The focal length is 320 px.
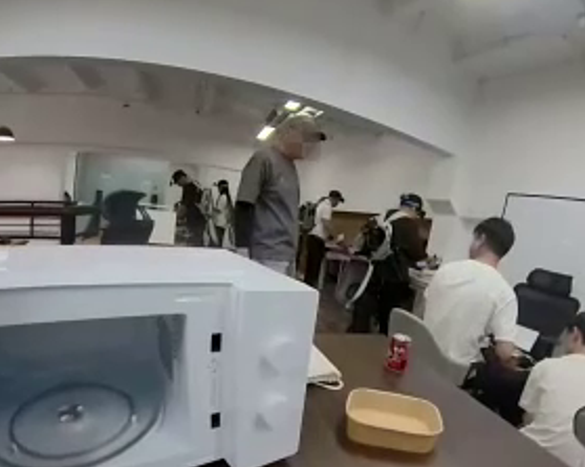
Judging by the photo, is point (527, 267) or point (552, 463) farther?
point (527, 267)

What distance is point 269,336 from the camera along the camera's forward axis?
311 millimetres

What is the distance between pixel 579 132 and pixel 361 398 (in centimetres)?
269.3

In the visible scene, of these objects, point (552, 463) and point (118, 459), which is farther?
point (552, 463)

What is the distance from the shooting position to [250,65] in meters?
2.181

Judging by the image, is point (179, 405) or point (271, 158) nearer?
point (179, 405)

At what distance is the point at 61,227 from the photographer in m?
1.887

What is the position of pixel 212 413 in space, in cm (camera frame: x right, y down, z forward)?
(-9.6, 19.3, 31.1)

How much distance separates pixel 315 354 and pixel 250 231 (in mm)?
1133

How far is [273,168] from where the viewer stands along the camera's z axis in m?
1.692

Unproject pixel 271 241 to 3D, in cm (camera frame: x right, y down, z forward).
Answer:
(-11.1, 4.2, 172.5)

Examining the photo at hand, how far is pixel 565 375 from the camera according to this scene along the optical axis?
84.0 centimetres

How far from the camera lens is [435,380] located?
0.646m

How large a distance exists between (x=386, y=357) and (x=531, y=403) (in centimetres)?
75.9

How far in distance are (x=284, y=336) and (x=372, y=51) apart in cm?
274.2

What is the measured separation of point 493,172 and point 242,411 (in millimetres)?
3059

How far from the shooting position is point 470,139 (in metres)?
2.934

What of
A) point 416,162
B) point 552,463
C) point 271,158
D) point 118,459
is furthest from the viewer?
point 416,162

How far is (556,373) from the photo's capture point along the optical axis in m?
0.863

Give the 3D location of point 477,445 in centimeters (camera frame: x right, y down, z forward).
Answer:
(31.8, 35.1, 39.7)

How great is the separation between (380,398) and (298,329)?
280mm

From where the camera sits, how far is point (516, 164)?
2391 millimetres

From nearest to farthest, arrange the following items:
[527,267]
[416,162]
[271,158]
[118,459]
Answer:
[118,459]
[271,158]
[527,267]
[416,162]
